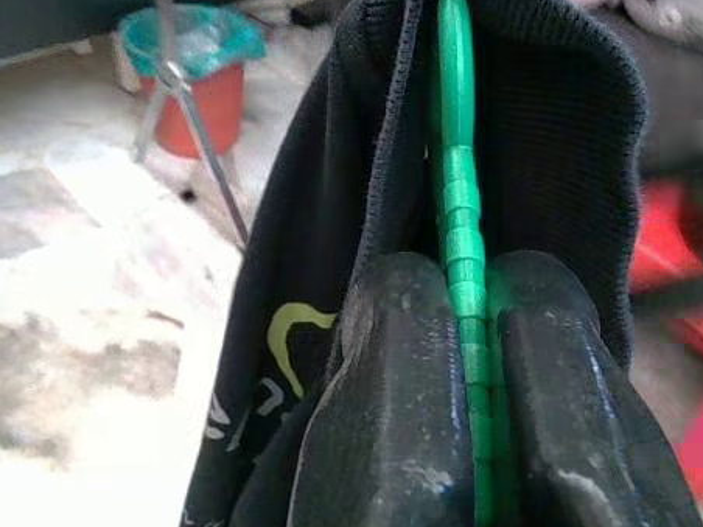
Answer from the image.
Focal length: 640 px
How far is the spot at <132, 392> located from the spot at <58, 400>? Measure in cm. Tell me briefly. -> Roughly 10.3 cm in a straight line.
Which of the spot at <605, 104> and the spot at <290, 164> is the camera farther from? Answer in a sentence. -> The spot at <290, 164>, it's more distant.
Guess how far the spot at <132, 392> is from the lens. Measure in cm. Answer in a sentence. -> That's 100.5 cm.
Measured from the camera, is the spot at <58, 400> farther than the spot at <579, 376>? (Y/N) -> Y
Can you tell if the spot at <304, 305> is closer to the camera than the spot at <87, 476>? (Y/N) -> Y
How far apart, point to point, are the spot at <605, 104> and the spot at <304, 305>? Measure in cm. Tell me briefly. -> approx 9.1 cm
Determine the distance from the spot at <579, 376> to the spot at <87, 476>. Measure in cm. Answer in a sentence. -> The distance is about 97.6 cm.
